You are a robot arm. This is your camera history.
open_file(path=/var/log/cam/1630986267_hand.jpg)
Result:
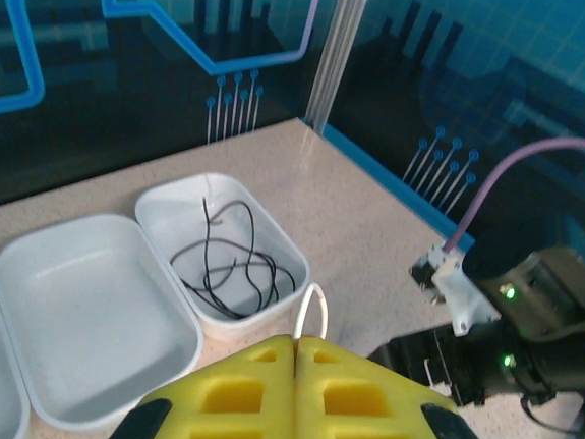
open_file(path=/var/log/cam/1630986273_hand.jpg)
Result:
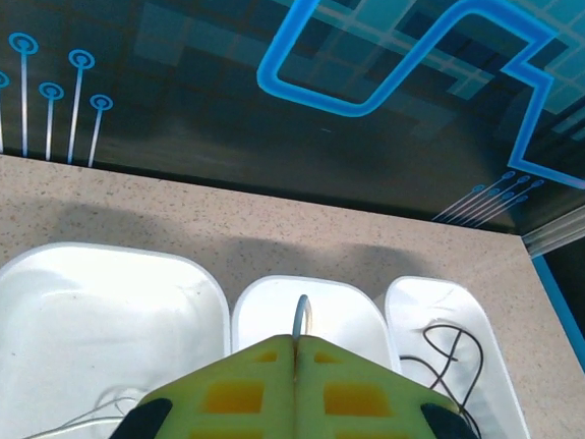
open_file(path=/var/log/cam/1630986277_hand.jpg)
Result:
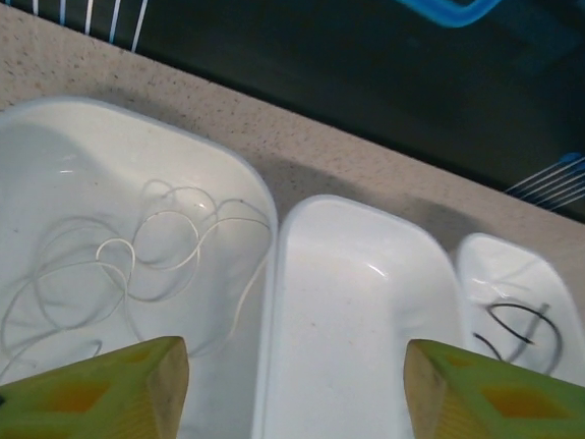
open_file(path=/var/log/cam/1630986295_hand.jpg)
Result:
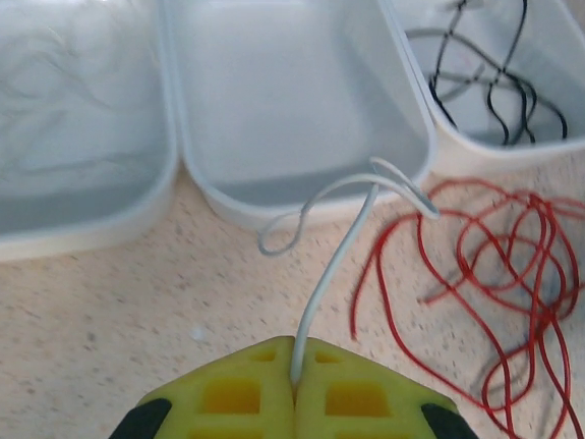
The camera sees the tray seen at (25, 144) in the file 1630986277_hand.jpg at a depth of 21.9 centimetres.
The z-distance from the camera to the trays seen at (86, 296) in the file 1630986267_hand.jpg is 49.1 centimetres.
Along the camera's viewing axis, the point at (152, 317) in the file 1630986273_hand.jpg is 34.5 centimetres out.
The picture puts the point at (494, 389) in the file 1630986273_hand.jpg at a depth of 44.8 centimetres.
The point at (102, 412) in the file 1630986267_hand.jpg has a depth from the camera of 40.9 centimetres.
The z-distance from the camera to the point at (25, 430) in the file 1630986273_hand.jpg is 26.9 centimetres.
